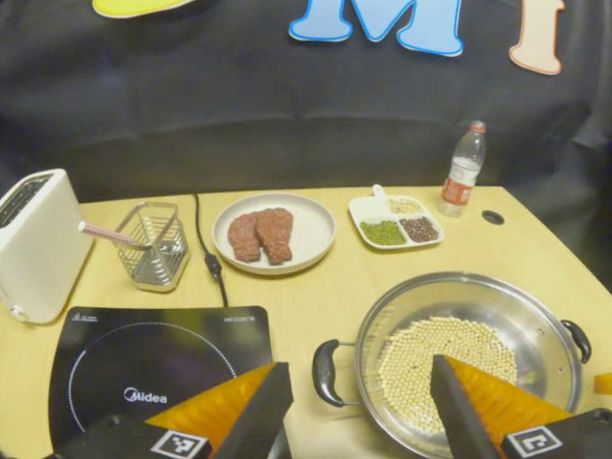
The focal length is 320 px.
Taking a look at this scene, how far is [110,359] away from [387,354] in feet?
1.11

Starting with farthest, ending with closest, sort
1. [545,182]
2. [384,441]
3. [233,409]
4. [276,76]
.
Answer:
1. [545,182]
2. [276,76]
3. [384,441]
4. [233,409]

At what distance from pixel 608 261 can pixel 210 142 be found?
1080 mm

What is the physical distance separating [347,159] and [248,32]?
1.226 feet

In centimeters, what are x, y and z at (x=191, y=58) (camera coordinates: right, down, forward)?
(-23.0, -35.8, 47.0)

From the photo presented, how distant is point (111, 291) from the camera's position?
43.5 centimetres

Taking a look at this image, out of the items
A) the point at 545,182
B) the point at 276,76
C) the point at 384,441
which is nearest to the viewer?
the point at 384,441

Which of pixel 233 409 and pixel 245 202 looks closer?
pixel 233 409

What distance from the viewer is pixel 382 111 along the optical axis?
0.58 meters

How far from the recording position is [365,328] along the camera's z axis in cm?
32.4

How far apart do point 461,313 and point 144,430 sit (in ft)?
1.34

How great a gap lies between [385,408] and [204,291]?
30.9 centimetres

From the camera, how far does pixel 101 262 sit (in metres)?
0.49

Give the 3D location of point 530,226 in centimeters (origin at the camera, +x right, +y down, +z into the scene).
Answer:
(51.1, -1.0, 57.7)

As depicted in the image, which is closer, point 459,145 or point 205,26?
point 205,26

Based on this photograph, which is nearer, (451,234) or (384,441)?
(384,441)

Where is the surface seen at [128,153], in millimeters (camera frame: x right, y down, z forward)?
(-395, -184, 578)

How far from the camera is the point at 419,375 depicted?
0.31 m

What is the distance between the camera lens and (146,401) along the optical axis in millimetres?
246

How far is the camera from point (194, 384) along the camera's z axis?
0.27 metres

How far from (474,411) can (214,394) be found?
106 millimetres

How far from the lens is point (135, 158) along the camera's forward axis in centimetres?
59.2

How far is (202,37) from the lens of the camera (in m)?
0.44
